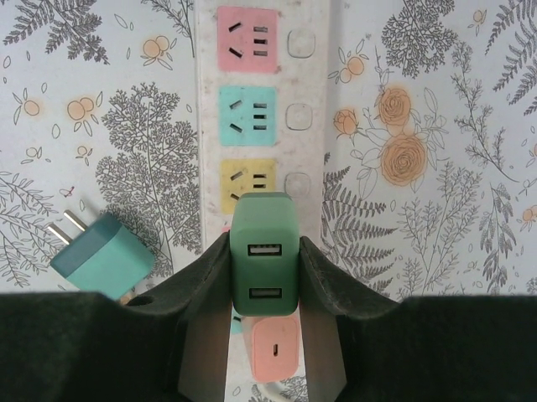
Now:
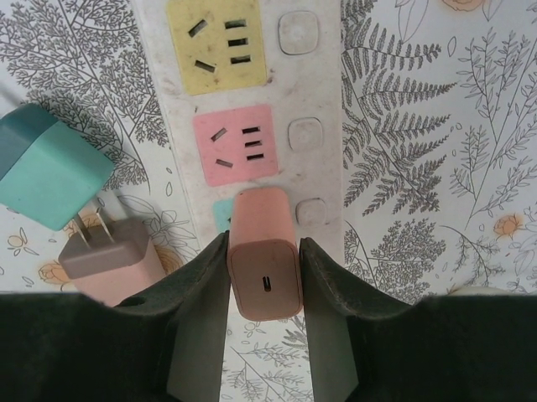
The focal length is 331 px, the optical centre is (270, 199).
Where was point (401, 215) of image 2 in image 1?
hidden
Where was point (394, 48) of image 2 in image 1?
[356, 202]
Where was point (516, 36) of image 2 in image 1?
[433, 203]
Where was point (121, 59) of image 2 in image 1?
[176, 191]
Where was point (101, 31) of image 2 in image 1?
[168, 173]
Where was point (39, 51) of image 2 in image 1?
[125, 181]
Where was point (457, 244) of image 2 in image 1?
hidden
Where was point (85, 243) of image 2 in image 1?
hidden
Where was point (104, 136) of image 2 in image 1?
[150, 239]
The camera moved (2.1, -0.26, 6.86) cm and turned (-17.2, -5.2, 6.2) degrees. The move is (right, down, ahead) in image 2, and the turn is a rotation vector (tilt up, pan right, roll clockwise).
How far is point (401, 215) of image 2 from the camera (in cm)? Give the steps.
Match in image 1: hidden, so can't triangulate
Depth ≈ 22.0 cm
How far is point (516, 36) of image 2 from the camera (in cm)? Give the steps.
Match in image 1: (433, 203)
Lens distortion: small
With the camera's turn undone = (433, 203) rotated by (17.2, 5.2, -6.2) degrees = (476, 77)
Shift in y = 77 - 36 = 41 px
Pixels from centre = 77 - 199 = -122 px
Depth = (focal length * move down - pixels from centre * move ahead) / shift = (331 * (-0.26) - (-122) * 6.86) / 41 = (-86.06 - (-836.92)) / 41 = 750.86 / 41 = 18.3 cm
